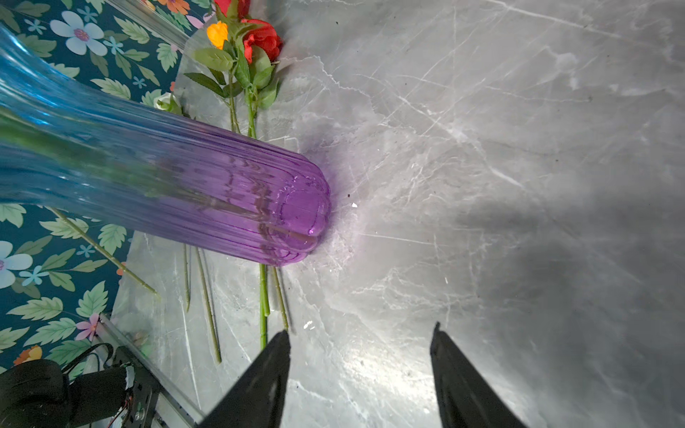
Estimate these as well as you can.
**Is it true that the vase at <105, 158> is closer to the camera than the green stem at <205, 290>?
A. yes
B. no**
A.

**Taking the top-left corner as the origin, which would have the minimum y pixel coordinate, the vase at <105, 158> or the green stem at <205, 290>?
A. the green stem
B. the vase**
B.

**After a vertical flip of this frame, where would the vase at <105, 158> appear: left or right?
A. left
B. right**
A.

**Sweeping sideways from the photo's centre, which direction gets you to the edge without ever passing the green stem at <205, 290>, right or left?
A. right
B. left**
A.

